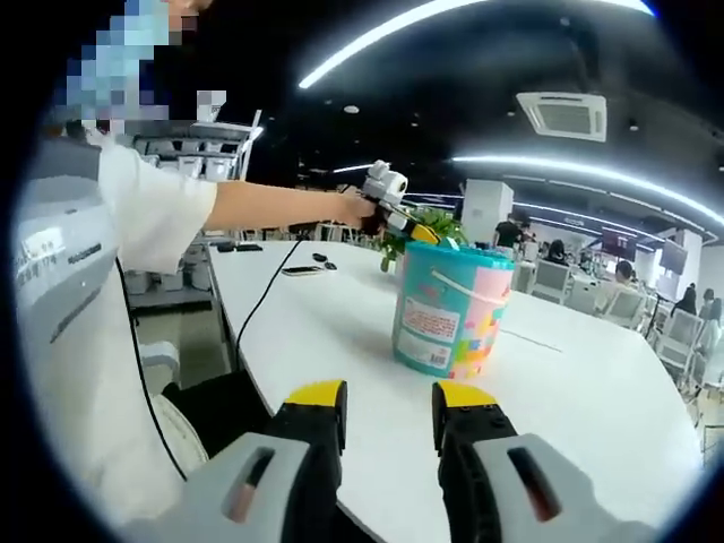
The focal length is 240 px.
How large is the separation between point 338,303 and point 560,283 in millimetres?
2592

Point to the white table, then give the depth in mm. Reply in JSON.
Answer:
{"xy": [328, 328], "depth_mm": 488}

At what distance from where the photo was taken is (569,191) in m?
4.05

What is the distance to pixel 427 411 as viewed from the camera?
0.917ft

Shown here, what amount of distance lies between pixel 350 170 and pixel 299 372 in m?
5.93

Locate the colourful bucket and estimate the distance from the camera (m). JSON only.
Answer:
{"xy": [453, 311], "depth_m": 0.335}

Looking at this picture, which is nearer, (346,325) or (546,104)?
(346,325)

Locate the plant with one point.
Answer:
(434,226)

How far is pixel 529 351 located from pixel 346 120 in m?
4.18

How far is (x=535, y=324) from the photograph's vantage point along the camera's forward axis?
64.5 cm

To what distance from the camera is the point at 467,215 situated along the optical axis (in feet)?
18.05

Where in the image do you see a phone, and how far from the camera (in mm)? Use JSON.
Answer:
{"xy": [300, 272], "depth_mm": 881}

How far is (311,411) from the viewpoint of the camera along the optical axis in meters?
0.08

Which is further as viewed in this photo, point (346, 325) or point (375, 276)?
point (375, 276)

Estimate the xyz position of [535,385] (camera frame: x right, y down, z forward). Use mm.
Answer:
(286, 201, 333)

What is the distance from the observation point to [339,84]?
2.28 m

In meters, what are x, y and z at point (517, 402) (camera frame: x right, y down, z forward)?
(0.219, 0.201, 0.292)

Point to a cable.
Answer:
(250,315)

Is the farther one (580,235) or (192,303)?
(580,235)

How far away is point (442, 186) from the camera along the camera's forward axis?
5491 millimetres

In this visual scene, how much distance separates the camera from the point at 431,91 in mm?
2188

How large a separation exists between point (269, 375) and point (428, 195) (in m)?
5.89
